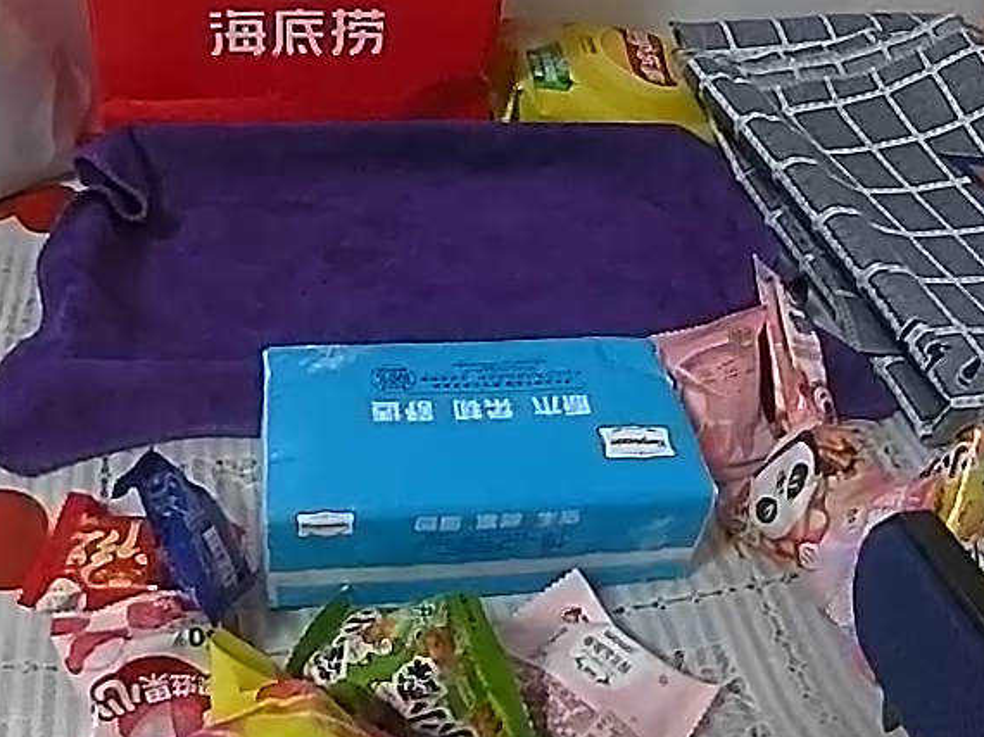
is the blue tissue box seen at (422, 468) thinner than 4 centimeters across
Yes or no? No
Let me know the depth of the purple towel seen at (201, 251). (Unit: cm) Approximately 53.8 centimeters
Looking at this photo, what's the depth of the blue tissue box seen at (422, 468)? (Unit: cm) Approximately 34.8 centimeters
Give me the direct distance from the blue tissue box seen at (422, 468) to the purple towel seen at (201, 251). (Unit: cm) Approximately 23.1 centimeters
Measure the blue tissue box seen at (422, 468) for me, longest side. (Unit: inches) Approximately 6.0 inches
